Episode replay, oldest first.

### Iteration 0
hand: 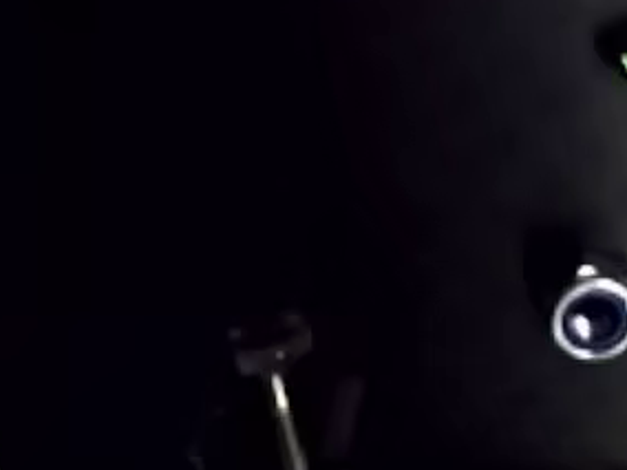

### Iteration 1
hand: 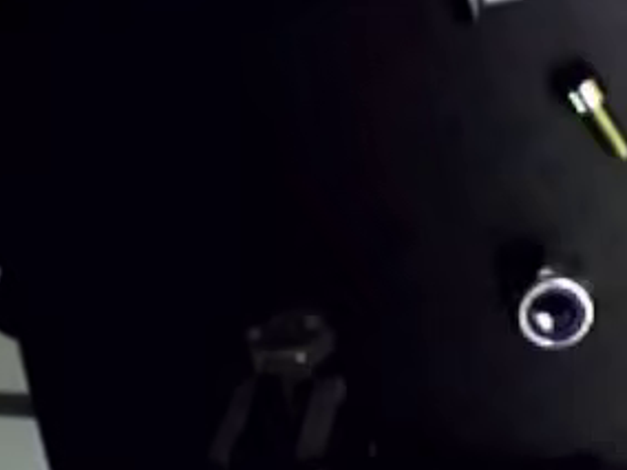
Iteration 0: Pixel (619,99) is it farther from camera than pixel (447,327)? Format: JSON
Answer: {"answer": false}
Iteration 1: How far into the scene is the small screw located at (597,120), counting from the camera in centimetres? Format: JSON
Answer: {"answer_cm": 17.8}
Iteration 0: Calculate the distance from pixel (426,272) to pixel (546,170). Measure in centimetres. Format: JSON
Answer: {"answer_cm": 3.2}
